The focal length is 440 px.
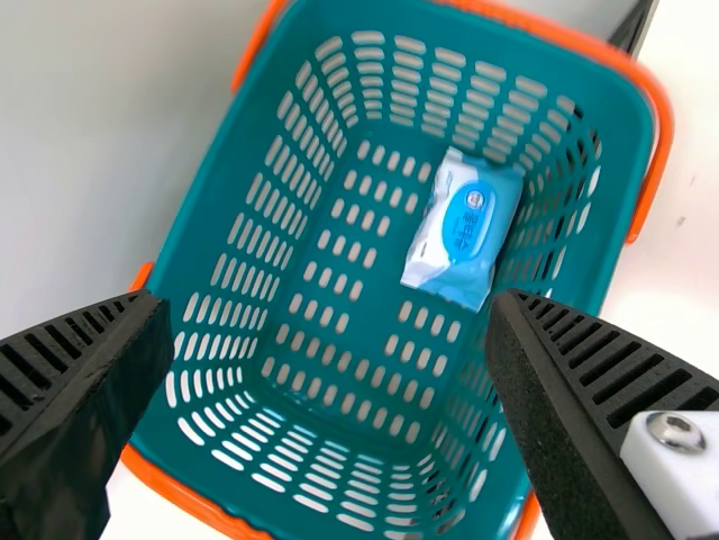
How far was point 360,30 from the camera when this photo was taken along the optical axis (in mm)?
339

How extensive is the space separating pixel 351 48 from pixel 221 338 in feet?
0.867

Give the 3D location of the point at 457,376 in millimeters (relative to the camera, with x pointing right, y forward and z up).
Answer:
(96, 429, -111)

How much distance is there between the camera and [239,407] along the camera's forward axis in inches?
15.46

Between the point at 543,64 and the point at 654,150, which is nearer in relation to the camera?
the point at 654,150

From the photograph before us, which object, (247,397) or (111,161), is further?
(111,161)

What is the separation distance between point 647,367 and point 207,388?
1.129 ft

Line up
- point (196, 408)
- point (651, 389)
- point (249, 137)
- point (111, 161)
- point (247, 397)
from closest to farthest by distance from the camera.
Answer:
point (651, 389) → point (249, 137) → point (196, 408) → point (247, 397) → point (111, 161)

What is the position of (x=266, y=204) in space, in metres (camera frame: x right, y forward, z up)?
(-0.077, 0.363, 0.049)

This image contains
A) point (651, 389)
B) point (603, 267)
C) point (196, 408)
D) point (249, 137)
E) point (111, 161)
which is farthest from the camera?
point (111, 161)

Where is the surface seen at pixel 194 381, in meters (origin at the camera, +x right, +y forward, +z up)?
(-0.131, 0.346, -0.094)

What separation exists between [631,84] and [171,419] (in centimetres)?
38.2

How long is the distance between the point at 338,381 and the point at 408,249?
0.157 m

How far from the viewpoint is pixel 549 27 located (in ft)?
0.963

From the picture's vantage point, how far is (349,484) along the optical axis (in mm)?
347

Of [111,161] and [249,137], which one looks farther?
[111,161]

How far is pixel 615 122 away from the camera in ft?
0.976

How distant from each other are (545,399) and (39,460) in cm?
8.3

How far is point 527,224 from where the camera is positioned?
410mm

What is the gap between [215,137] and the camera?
281 mm

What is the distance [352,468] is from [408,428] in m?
0.087

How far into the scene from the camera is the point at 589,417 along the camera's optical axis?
73mm

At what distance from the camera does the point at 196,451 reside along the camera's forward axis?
0.988ft
